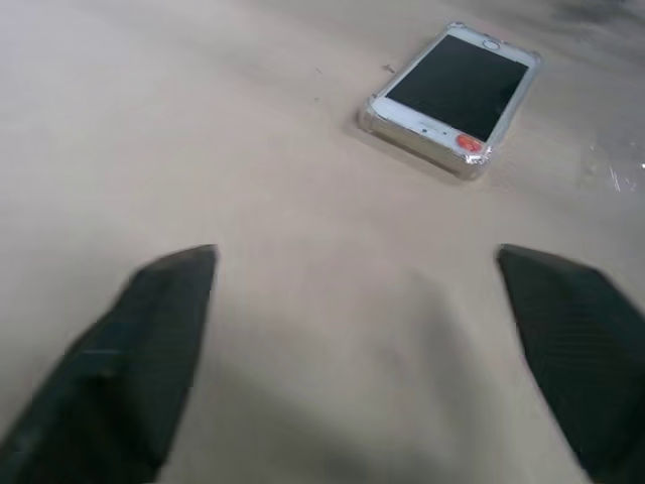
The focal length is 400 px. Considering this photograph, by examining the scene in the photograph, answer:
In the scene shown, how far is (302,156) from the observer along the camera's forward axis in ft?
0.500

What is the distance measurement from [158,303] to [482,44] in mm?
235

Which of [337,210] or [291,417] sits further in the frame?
[337,210]

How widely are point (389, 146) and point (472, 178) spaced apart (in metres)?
0.036

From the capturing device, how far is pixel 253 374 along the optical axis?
0.310 feet

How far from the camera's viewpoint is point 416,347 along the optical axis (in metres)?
0.108

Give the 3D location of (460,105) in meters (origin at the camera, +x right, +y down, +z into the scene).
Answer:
(0.064, -0.064, 0.184)

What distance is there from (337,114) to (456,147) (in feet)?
0.172

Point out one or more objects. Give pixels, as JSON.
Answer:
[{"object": "clear plastic phone case", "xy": [422, 151]}]

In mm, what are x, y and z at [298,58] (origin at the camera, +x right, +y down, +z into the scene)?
(-12, -92, 198)

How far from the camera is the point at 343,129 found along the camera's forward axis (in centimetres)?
16.7

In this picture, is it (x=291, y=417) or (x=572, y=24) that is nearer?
(x=291, y=417)

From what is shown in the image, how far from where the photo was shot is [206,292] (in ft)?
0.286

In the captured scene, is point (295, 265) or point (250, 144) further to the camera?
point (250, 144)

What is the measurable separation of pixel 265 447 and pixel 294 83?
154 mm

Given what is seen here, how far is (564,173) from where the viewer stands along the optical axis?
0.562 ft

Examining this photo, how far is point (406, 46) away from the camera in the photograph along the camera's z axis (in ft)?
0.741

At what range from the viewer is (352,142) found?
0.163 m
